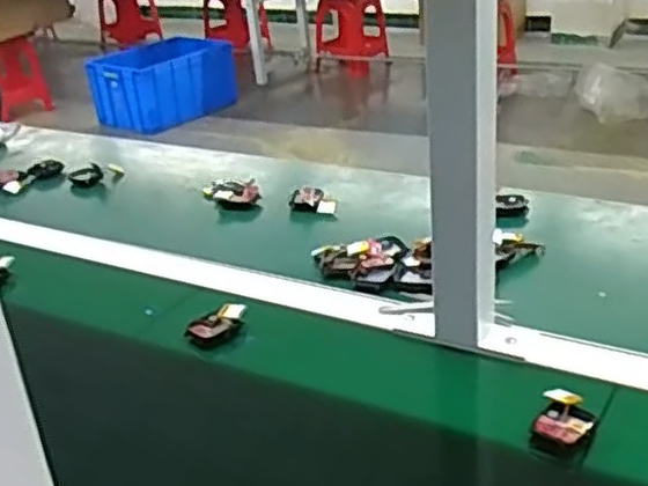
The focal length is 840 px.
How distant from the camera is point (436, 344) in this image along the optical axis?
70.3 centimetres

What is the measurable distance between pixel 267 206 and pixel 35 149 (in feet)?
1.454

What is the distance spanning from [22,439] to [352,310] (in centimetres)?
47.6

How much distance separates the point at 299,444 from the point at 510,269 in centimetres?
27.7

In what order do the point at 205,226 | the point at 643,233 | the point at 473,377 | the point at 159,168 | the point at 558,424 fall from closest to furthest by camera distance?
the point at 558,424, the point at 473,377, the point at 643,233, the point at 205,226, the point at 159,168

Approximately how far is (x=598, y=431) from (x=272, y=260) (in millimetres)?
471

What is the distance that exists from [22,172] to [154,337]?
45.6 centimetres

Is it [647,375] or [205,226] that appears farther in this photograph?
[205,226]

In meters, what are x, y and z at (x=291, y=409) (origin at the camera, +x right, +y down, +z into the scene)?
(-0.028, 0.139, 0.701)

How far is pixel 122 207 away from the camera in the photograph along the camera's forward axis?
1.061 m

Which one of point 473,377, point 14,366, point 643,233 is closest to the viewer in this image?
point 14,366

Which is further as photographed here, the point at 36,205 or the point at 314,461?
the point at 36,205

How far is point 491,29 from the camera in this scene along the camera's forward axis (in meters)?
0.583

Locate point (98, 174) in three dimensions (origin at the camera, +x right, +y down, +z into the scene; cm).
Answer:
(-29.3, -9.0, 110.0)

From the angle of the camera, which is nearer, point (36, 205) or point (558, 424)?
point (558, 424)

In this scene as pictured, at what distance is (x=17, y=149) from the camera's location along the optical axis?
1230mm

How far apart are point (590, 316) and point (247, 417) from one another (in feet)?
1.071

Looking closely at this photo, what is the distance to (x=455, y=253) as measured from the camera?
2.128ft

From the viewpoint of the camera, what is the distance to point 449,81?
1.957 feet

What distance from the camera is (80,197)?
1.079 m

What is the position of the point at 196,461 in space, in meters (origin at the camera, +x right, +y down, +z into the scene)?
(-0.100, 0.170, 0.657)

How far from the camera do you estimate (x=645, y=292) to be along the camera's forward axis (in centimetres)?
78.2

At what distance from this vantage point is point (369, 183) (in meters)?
1.013
